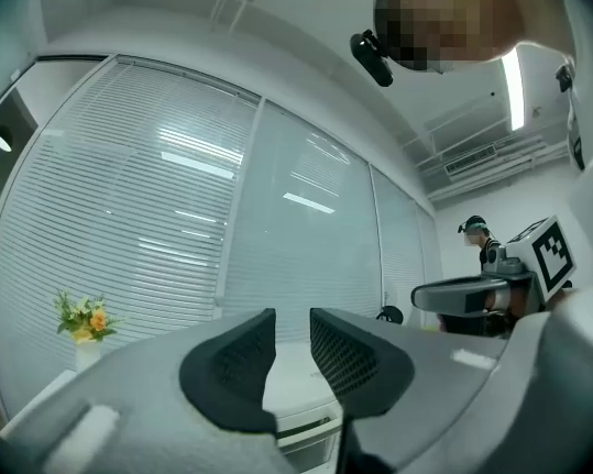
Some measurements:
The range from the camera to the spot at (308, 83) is 125.7 centimeters.
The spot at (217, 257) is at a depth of 59.6 centimeters.
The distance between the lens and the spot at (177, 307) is 48.4 centimeters.
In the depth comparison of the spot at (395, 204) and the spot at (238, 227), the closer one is the spot at (238, 227).
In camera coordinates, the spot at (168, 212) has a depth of 52.4 centimeters.
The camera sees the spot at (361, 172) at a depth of 132.2 centimeters.
